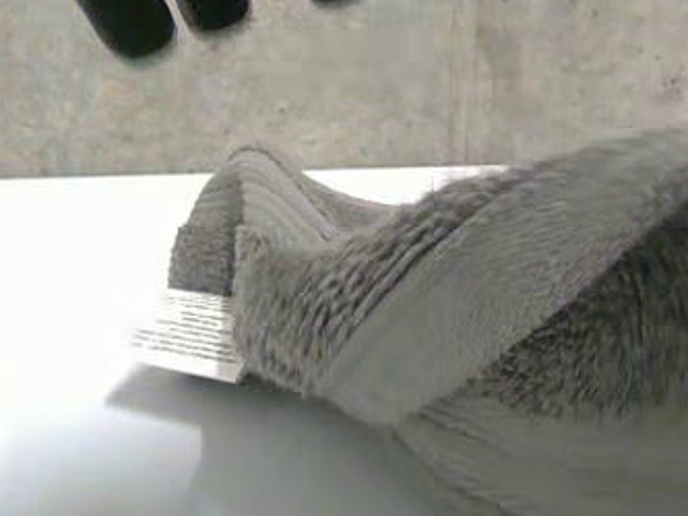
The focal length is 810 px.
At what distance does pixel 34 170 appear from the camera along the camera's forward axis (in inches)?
25.00

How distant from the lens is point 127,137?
64.2 centimetres

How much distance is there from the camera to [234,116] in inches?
25.75

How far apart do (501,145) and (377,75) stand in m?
0.131

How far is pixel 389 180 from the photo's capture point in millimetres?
657

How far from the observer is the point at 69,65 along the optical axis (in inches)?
24.28

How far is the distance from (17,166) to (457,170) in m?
0.347

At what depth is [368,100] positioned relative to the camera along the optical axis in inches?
26.47

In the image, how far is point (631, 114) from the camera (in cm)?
72.8

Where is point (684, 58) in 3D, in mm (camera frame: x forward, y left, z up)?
(723, -321, 188)

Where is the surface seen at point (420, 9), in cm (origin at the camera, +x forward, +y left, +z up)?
(65.8, -6.4, 20.7)

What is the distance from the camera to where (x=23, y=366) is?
1.199 ft

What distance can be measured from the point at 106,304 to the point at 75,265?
0.197 ft

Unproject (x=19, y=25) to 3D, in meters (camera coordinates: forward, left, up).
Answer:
(0.602, 0.232, 0.169)

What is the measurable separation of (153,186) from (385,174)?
0.185 m

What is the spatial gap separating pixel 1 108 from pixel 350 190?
0.262m

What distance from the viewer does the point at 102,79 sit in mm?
625
